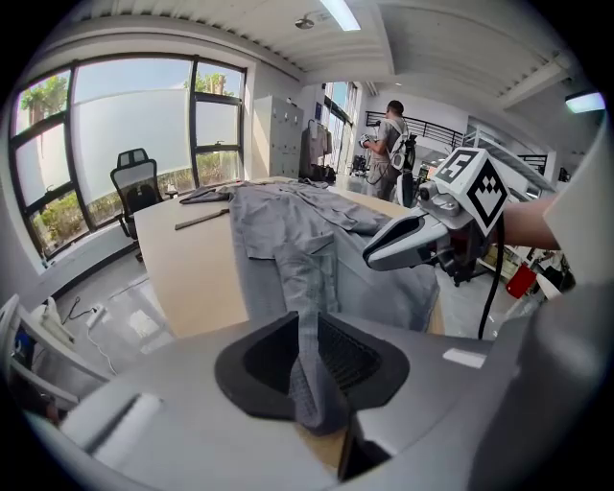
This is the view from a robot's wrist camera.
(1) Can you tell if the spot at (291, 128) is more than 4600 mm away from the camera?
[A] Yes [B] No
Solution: [B]
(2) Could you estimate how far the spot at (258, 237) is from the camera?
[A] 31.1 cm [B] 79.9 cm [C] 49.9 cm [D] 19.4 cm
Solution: [A]
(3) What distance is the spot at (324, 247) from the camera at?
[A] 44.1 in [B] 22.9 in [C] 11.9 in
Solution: [C]
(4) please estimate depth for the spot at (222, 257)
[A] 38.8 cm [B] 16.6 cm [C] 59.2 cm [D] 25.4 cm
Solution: [D]
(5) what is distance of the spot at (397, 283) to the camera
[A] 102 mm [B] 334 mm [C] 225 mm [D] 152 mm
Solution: [C]
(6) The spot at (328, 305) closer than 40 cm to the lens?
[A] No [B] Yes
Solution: [B]
